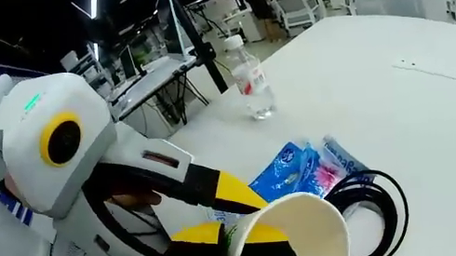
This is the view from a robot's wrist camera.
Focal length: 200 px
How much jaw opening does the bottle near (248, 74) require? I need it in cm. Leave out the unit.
5.5
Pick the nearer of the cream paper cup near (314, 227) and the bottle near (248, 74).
cream paper cup
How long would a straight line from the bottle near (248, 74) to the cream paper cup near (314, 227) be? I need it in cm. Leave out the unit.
29.0
